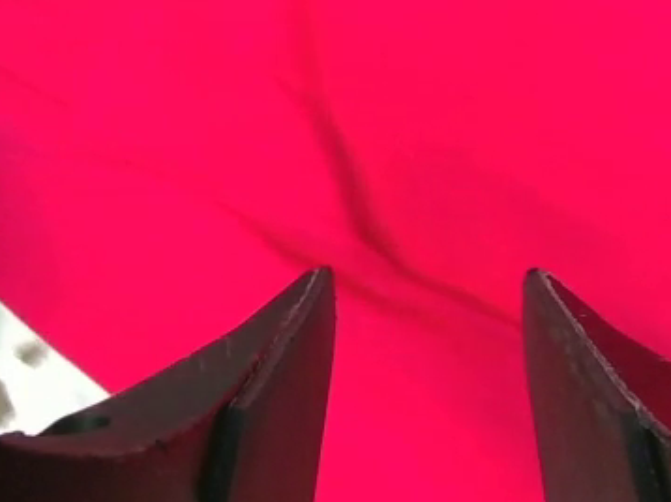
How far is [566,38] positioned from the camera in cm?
21.1

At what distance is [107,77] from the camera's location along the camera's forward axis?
0.843ft

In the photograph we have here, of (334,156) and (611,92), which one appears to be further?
(334,156)

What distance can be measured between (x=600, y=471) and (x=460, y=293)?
0.151 metres

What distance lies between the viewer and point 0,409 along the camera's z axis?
0.960 feet

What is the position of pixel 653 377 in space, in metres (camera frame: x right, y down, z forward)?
(0.039, 0.016, 0.087)

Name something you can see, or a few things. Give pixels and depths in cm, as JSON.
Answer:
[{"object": "red t-shirt", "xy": [606, 21], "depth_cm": 20.7}]

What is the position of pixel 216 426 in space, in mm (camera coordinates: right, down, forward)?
(-12, 18, 78)

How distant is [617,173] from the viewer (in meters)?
0.212

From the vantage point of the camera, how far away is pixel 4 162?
275 millimetres

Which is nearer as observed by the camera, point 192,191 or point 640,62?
point 640,62

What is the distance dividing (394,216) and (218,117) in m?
0.067

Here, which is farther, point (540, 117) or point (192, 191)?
point (192, 191)

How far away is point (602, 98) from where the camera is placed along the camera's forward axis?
210 millimetres

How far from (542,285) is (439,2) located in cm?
12.4

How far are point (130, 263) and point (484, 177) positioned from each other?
126mm

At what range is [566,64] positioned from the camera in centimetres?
21.2

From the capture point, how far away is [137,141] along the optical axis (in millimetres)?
258
